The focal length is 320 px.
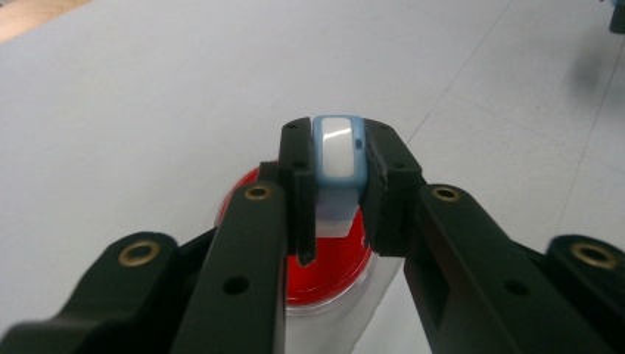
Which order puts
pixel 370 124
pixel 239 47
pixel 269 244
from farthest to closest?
1. pixel 239 47
2. pixel 370 124
3. pixel 269 244

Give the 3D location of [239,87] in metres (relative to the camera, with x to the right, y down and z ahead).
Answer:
(-0.050, -0.061, 0.220)

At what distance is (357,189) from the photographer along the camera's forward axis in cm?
9.8

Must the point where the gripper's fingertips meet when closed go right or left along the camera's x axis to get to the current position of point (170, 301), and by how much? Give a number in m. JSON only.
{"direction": "left", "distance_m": 0.031}

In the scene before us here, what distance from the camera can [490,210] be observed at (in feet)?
0.572

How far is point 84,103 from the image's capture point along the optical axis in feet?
0.682

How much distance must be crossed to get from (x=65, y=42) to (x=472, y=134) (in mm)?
301

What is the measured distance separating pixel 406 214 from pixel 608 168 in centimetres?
18.6

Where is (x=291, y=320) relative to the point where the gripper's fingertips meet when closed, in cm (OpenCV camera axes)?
(-1.4, 6.9, 3.4)

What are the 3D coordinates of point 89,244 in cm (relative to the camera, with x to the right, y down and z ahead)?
(-11.2, 3.3, 15.9)

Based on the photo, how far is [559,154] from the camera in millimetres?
196

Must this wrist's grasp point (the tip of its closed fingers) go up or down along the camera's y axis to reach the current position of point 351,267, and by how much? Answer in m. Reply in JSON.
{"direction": "down", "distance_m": 0.045}

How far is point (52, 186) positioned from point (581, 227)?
0.948 feet

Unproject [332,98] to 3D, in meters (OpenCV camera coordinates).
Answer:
(0.013, -0.054, 0.217)

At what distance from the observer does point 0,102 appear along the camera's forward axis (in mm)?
206

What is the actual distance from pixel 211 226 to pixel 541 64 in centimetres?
26.4

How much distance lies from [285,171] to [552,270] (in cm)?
6.3

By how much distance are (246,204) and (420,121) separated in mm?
164

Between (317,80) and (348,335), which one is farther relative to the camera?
(317,80)

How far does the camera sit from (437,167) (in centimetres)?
18.9

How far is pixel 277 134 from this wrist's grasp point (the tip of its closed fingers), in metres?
0.097

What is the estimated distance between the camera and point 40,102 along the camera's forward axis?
208 mm

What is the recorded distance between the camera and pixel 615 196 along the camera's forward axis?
0.593 feet

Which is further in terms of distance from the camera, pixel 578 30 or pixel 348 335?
pixel 578 30

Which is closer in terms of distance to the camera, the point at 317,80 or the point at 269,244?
the point at 269,244

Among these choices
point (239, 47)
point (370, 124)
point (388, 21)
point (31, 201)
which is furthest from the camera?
point (388, 21)

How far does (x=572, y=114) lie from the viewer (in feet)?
0.704
